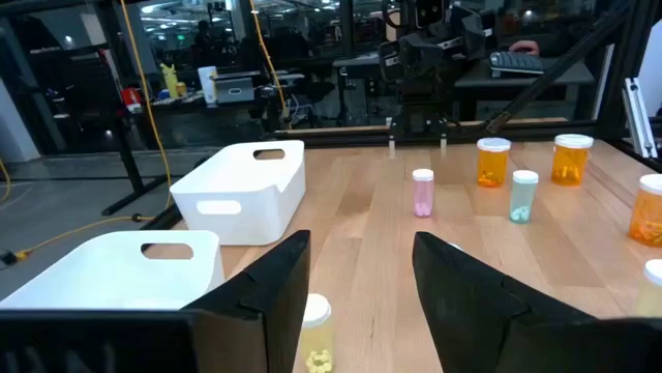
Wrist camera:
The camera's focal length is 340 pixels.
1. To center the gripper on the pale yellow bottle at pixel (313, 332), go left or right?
Left, I think.
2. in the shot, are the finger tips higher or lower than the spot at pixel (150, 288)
In the shot, the finger tips appear higher than the spot at pixel (150, 288).
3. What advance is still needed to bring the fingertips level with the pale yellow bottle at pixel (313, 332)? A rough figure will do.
The pale yellow bottle at pixel (313, 332) is 10 cm ahead.
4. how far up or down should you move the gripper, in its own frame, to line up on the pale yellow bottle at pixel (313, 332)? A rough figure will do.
A correction of 12 cm down.
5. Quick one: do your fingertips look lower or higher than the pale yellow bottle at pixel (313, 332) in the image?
In the image, the fingertips appear higher than the pale yellow bottle at pixel (313, 332).
